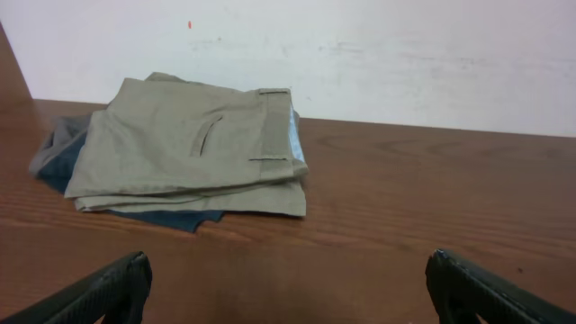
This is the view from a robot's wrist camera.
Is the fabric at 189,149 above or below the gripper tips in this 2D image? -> Above.
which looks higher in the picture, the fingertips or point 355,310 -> The fingertips.
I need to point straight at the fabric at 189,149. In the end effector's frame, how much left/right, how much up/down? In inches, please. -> Left: 4.7in / down: 2.6in.
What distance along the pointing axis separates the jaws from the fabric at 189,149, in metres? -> 0.246m.
